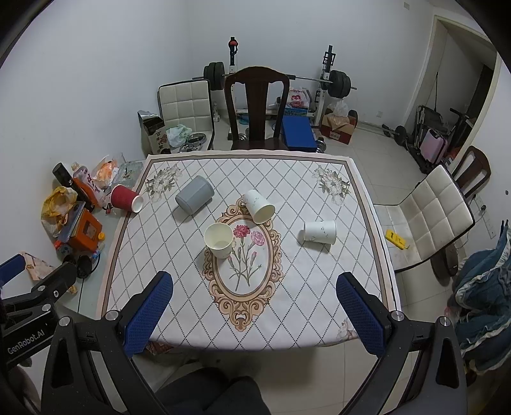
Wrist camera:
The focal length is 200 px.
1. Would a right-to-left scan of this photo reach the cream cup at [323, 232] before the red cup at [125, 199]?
Yes
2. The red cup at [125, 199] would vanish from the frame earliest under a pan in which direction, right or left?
Right
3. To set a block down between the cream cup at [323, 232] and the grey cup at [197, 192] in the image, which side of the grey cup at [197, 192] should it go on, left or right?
Right
